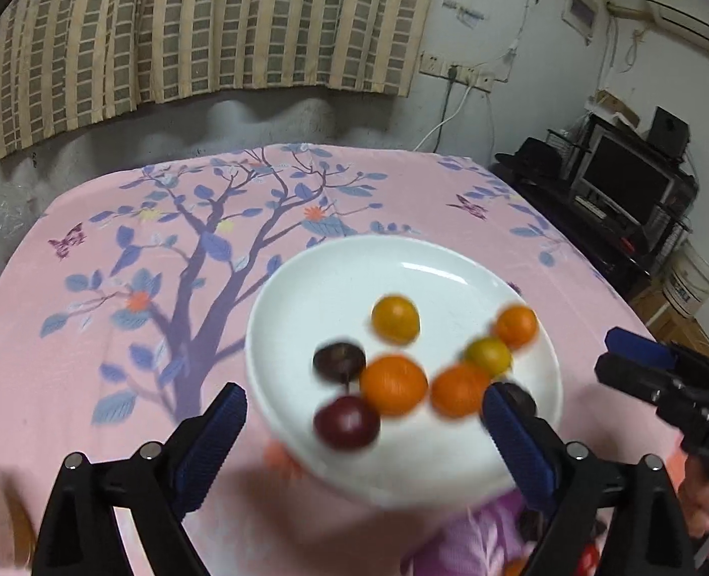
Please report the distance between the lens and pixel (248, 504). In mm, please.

147 millimeters

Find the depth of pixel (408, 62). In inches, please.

28.5 inches

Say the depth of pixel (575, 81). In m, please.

0.943 meters

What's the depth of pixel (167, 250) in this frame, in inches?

11.7 inches

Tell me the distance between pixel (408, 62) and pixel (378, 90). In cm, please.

13.0 centimeters

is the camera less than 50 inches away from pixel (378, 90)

yes

